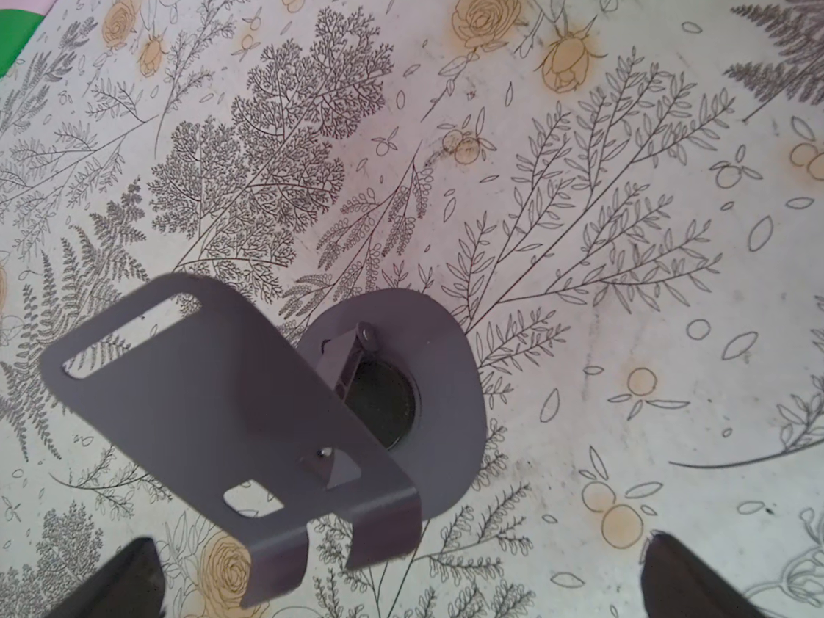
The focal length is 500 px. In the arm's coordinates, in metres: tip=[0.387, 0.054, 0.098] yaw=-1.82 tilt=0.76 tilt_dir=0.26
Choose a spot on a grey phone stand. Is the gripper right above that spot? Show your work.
Grey phone stand: at (222, 408)
Spot straight below the gripper: (501, 483)
Offset right in the image ≈ -0.044 m
Offset up in the image ≈ 0.028 m
Image right, in the arm's axes = (cos(yaw), sin(yaw)) = (cos(-1.82), sin(-1.82)) = (-0.247, -0.969)
Image up, in the arm's axes = (-sin(yaw), cos(yaw)) = (0.969, -0.247)
Move = offset right * image right + offset up * image up = -0.044 * (-0.247, -0.969) + 0.028 * (0.969, -0.247) = (0.038, 0.036) m
Target = tip + move = (0.387, 0.054) + (0.038, 0.036) = (0.425, 0.090) m
Distance to move = sqrt(0.038^2 + 0.036^2) = 0.052 m
Lined up (within 0.02 m)? 0.052 >= 0.02, so no
